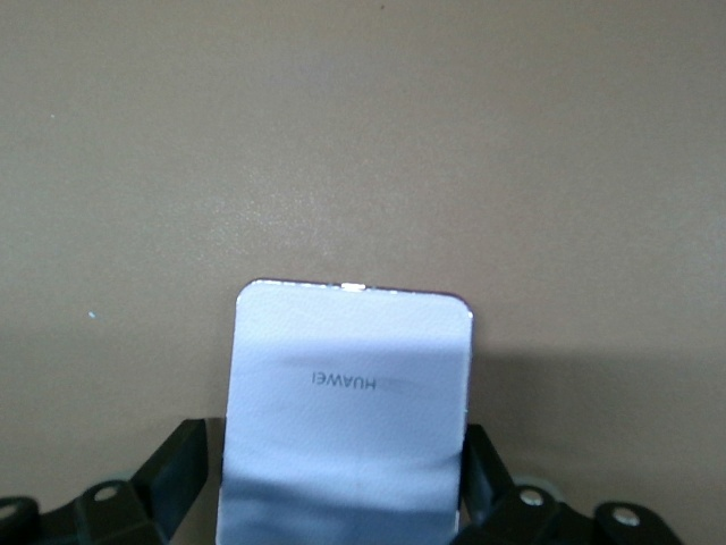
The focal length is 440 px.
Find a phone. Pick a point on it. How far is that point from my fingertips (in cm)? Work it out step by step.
Where the fingertips would meet: pixel (336, 434), depth: about 16.4 cm
Phone: pixel (348, 377), depth: about 13.1 cm
Ahead = object depth - fingertip depth = 13.1 - 16.4 = -3.3 cm
Right of the fingertips: about 0.6 cm
Down from the fingertips: about -2.9 cm
Total distance = sqrt(ahead^2 + right^2 + down^2) = sqrt((-3.3)^2 + 0.6^2 + (-2.9)^2) = 4.4 cm
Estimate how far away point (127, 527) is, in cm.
9.5
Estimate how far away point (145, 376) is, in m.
0.154
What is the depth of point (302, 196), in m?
0.155
